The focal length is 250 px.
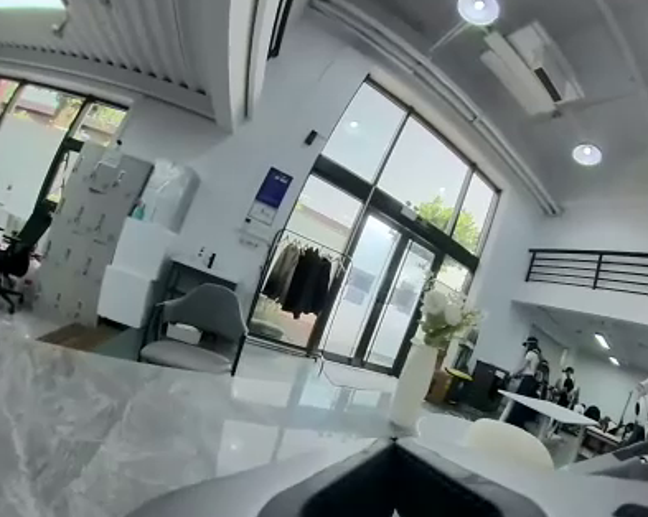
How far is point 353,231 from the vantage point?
375.9 cm

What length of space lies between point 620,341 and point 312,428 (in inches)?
260.30

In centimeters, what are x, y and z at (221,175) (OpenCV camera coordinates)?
(-122.3, -100.3, 305.9)

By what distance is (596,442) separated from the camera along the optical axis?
65.54 inches

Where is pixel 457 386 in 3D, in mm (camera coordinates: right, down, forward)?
(2028, 1958, 3141)

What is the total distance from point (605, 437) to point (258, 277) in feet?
18.640

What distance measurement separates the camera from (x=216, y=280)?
2.933 m

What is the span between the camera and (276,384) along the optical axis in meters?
0.553

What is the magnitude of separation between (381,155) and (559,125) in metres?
3.594

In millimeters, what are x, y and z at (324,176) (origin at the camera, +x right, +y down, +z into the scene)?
(-23, -1163, 3668)

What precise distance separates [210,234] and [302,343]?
74.19 inches

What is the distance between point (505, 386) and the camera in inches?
125.01

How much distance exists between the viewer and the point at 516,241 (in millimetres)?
4293

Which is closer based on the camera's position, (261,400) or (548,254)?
(261,400)

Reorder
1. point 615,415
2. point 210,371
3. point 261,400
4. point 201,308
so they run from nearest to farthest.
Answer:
point 261,400, point 210,371, point 201,308, point 615,415

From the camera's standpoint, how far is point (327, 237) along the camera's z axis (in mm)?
3663

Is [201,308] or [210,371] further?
[201,308]

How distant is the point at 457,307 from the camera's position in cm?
50.5

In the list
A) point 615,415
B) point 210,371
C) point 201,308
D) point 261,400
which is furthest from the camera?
point 615,415

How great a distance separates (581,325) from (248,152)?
6.794 metres

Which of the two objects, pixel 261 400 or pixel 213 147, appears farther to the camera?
pixel 213 147

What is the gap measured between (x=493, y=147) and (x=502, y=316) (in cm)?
336.6

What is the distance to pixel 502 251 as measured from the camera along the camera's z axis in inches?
163.59
